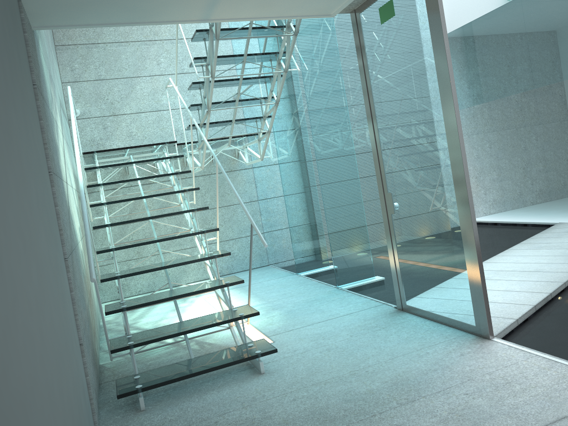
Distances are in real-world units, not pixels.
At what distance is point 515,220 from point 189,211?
4579mm

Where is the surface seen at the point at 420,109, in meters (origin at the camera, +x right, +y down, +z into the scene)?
(0.78, -0.49, 2.81)

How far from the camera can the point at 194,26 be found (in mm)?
5797

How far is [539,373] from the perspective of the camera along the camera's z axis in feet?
6.94

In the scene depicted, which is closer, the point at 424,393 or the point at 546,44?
the point at 424,393

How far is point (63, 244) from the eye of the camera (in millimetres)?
2264

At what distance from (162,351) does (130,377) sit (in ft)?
2.39

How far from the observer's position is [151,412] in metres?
2.37

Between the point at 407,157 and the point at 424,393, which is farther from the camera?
the point at 407,157

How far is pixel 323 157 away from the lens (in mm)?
4103

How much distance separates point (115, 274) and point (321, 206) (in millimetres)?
1863

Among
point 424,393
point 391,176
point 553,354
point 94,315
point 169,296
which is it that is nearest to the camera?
point 424,393

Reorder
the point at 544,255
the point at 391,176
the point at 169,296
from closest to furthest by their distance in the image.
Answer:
the point at 169,296 → the point at 391,176 → the point at 544,255

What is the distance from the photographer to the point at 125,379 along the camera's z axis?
101 inches

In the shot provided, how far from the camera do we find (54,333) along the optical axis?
60.0 inches

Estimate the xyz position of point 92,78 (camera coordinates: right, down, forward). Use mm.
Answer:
(-2097, -1289, 5395)

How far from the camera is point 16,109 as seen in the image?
1556mm

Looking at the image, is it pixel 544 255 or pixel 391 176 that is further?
pixel 544 255

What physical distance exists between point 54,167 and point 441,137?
2018 mm

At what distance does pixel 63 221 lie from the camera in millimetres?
2411

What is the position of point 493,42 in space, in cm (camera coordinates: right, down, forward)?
(262, -191, 613)

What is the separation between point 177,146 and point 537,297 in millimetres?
3428

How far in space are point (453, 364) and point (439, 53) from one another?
1.56 meters
